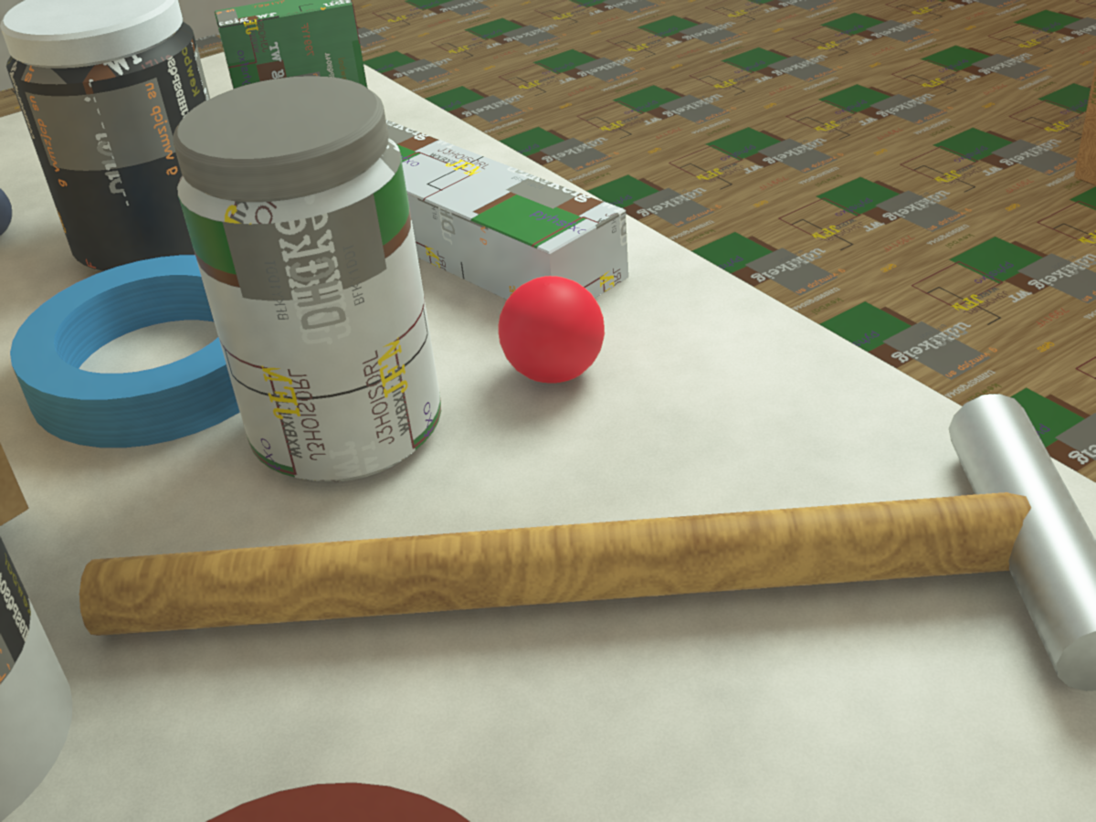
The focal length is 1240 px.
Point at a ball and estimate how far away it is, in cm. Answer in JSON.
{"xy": [551, 330], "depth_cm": 47.6}
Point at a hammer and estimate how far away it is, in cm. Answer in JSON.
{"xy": [658, 556], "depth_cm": 38.8}
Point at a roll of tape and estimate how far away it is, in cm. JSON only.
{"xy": [123, 396], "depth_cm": 47.9}
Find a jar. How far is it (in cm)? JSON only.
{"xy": [108, 119], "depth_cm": 55.0}
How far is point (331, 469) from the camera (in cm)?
45.4
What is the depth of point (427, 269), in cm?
58.6
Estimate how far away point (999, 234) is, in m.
1.861
